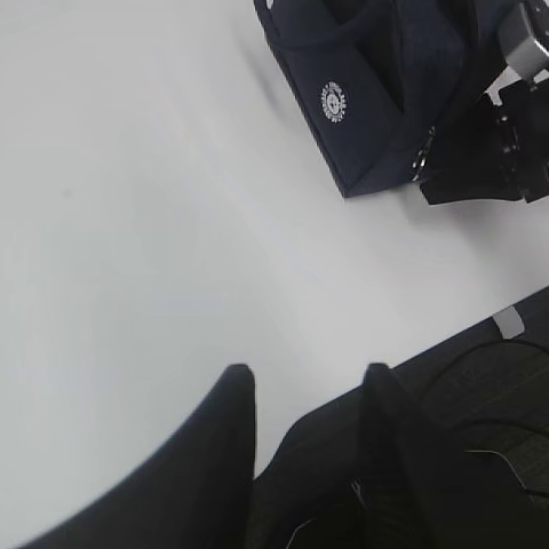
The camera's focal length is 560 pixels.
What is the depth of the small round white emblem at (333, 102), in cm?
50.5
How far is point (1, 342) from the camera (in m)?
0.464
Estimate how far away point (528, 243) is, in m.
0.557
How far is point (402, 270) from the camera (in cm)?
53.0
